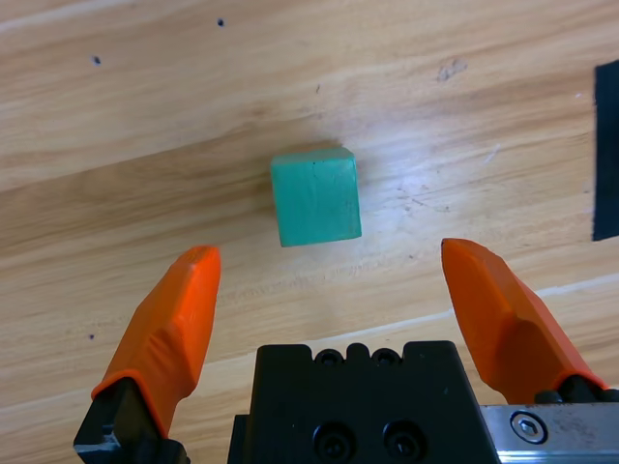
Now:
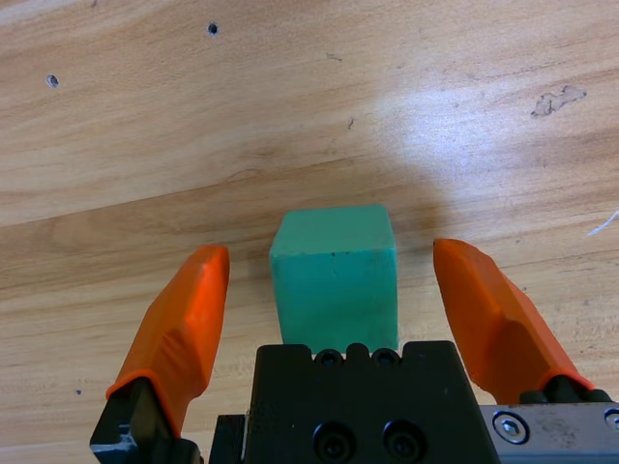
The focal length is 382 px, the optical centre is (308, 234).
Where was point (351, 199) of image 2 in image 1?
[320, 145]
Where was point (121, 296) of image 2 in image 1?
[138, 237]
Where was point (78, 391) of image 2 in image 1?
[91, 336]
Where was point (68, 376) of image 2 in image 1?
[83, 320]
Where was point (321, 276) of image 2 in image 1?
[306, 180]
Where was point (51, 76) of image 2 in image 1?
[95, 57]
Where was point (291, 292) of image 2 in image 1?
[285, 194]
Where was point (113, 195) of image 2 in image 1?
[137, 150]
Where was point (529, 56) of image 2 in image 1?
[430, 41]
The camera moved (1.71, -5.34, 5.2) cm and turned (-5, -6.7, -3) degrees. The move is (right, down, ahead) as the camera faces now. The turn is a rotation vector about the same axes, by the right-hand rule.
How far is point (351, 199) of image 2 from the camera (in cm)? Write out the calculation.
Same point in image 1: (320, 145)
Lens distortion: small
Corrected for the turn = (320, 145) rotated by (5, 6.7, 3) degrees = (372, 110)
Parallax in y = 110 - 199 = -89 px
Pixels from centre = 110 - 234 = -124 px
Depth = (focal length * move down - pixels from centre * move ahead) / parallax = (382 * (-5.34) - (-124) * 5.2) / (-89) = (-2039.88 - (-644.8)) / (-89) = -1395.08 / (-89) = 15.7 cm
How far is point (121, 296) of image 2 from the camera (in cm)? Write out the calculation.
Same point in image 1: (138, 237)
Lens distortion: small
Corrected for the turn = (138, 237) rotated by (5, 6.7, 3) degrees = (189, 197)
Parallax in y = 197 - 296 = -99 px
Pixels from centre = 197 - 234 = -37 px
Depth = (focal length * move down - pixels from centre * move ahead) / parallax = (382 * (-5.34) - (-37) * 5.2) / (-99) = (-2039.88 - (-192.4)) / (-99) = -1847.48 / (-99) = 18.7 cm
